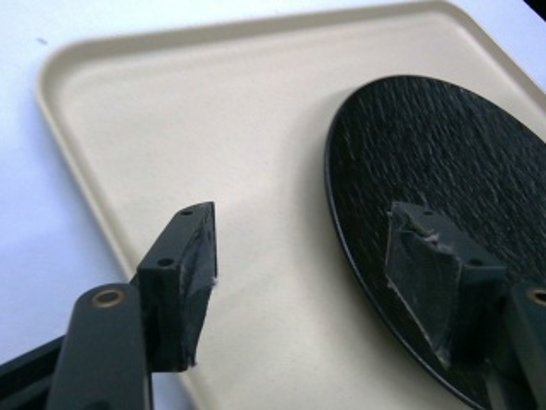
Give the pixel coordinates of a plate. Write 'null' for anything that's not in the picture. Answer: (x=492, y=171)
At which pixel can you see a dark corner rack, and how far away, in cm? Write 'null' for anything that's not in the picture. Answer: null
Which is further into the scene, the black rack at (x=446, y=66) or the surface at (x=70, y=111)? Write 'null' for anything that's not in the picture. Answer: null
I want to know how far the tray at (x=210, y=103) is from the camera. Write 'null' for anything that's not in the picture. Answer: about 20.9 cm
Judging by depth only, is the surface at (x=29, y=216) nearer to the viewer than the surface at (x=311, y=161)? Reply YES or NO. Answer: YES
